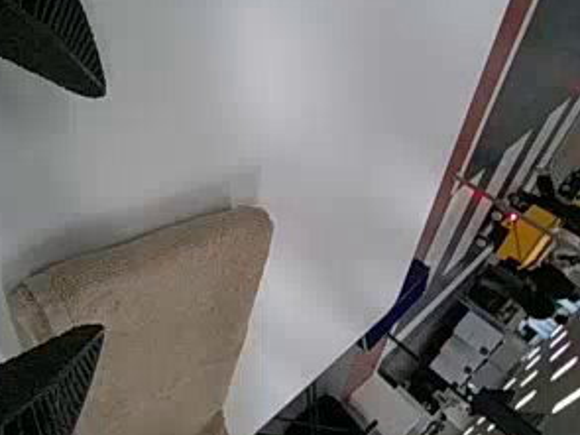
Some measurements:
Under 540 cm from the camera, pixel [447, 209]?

yep

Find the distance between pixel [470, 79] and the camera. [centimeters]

49.8 cm

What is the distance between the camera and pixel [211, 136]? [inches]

10.6 in

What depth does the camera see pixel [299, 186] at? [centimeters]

37.6 cm

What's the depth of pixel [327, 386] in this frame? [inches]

196.2 in

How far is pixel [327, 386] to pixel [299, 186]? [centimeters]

503.9 cm

